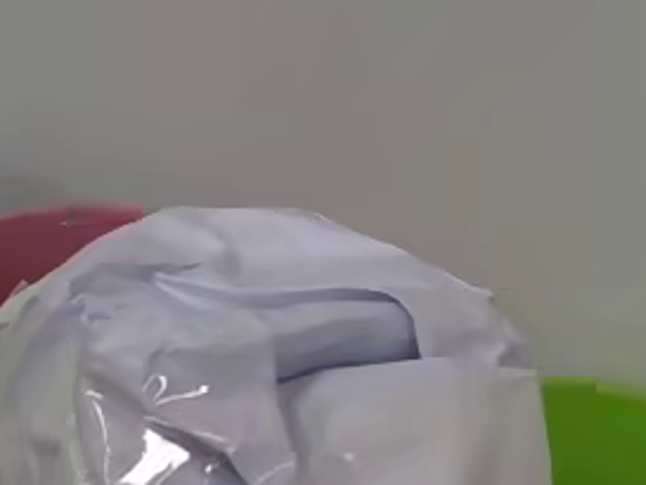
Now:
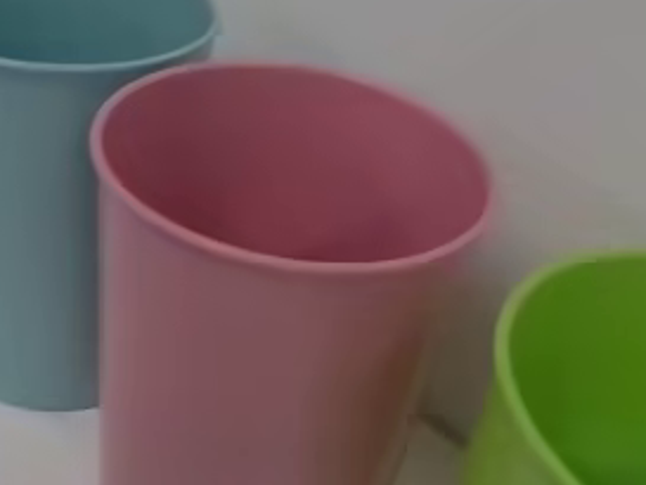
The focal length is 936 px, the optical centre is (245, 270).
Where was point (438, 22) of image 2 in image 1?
[205, 115]
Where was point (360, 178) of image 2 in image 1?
hidden
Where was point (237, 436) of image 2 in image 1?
out of view
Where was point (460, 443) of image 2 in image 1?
out of view
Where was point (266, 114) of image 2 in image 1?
[33, 270]
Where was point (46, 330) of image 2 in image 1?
out of view
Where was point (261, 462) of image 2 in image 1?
out of view
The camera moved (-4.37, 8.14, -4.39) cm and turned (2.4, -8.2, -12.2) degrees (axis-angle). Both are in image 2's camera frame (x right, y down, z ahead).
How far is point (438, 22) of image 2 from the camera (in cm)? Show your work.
In image 1: (205, 115)
Lens distortion: small
Corrected for the turn = (205, 115) rotated by (-2.4, 8.2, 12.2) degrees = (368, 163)
Parallax in y = 163 − 22 = 141 px
Pixels from centre = 163 − 270 = -107 px
Depth = (focal length × move down − pixels from centre × move ahead) / parallax = (936 × 8.14 − (-107) × (-4.39)) / 141 = (7619.04 − 469.73) / 141 = 7149.31 / 141 = 50.7 cm
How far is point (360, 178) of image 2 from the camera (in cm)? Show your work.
In image 1: hidden, so can't triangulate
Depth by eye ≈ 46.4 cm
